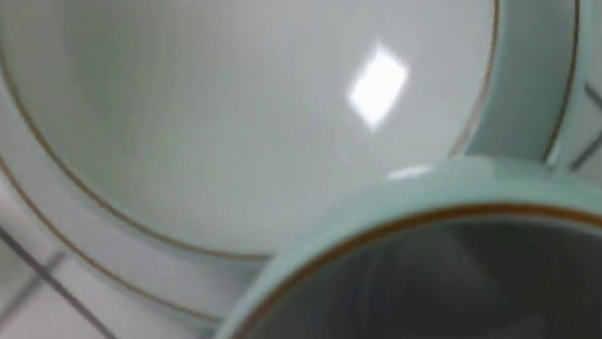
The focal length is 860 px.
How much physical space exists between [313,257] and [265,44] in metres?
0.151

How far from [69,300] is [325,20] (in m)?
0.117

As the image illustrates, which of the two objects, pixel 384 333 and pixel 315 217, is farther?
pixel 315 217

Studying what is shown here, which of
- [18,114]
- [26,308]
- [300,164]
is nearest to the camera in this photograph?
[18,114]

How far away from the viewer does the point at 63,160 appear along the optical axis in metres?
0.224

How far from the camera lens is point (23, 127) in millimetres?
221

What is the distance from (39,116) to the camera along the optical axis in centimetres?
22.6

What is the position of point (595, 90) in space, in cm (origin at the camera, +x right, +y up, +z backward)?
(9.2, 2.5, -26.4)

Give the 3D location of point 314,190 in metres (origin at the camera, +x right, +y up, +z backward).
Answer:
(0.004, -0.006, -0.234)

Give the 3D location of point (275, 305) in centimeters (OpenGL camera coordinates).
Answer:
(-0.3, -1.7, -11.1)

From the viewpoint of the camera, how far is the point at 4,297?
28.0 cm

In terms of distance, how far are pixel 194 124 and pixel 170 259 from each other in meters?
0.040

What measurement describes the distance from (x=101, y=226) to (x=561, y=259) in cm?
13.7

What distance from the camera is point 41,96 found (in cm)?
22.8

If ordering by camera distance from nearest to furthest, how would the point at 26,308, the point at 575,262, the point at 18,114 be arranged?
1. the point at 575,262
2. the point at 18,114
3. the point at 26,308

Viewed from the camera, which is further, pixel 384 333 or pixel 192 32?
pixel 192 32

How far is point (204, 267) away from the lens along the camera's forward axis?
0.848 feet

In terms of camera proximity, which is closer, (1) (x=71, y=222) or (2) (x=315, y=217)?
(2) (x=315, y=217)

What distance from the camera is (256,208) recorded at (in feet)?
0.772

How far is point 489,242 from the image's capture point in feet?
0.605

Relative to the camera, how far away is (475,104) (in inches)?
8.53

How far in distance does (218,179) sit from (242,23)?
47 millimetres
